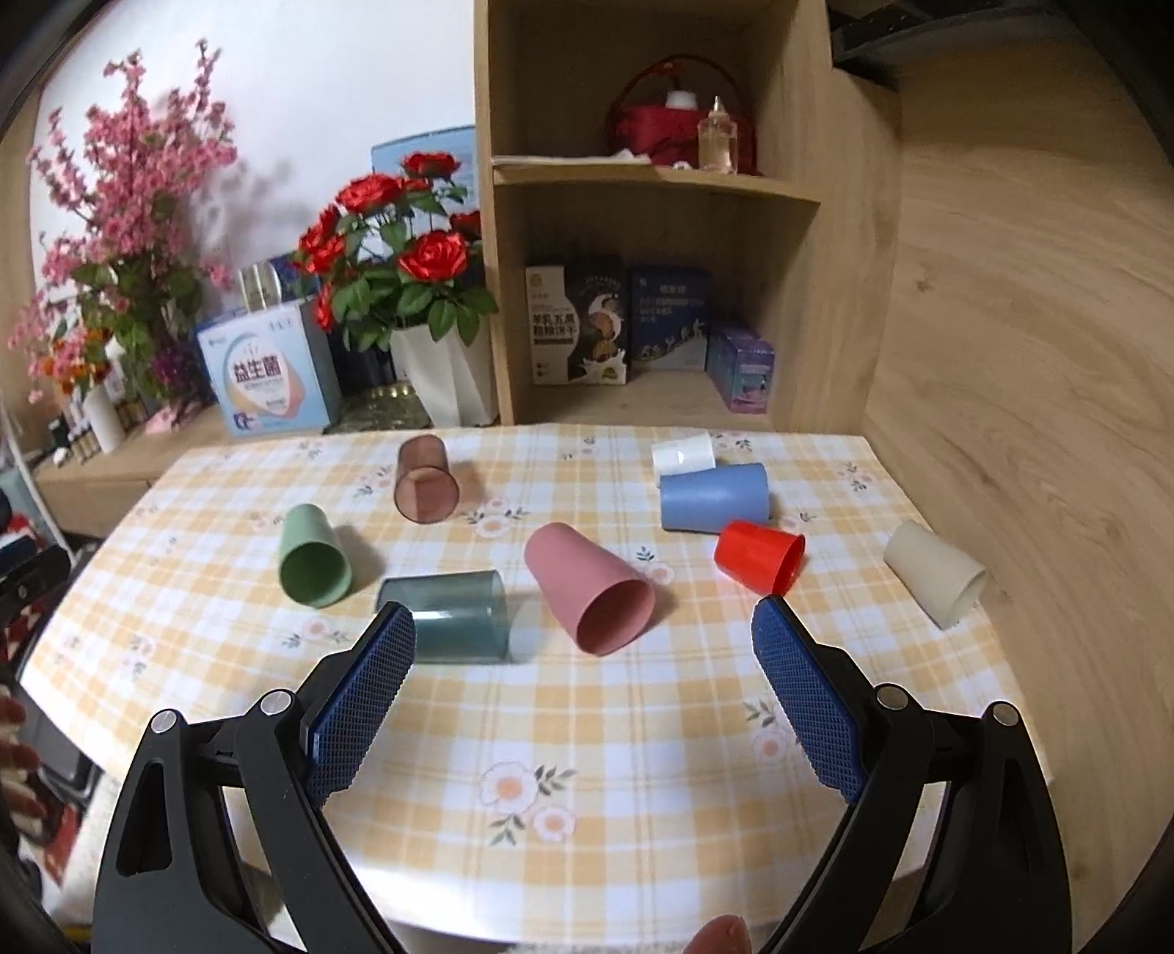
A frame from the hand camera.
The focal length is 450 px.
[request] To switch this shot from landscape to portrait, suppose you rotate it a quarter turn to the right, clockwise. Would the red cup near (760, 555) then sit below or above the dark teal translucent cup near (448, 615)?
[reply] below
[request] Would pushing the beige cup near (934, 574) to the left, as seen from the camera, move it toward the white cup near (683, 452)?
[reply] yes
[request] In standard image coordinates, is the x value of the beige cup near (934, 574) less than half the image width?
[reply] no
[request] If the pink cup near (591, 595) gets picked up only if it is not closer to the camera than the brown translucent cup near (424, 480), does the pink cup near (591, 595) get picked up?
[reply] no
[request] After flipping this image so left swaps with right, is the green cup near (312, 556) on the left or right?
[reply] right
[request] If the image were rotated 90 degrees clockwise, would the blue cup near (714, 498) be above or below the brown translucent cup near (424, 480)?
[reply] below
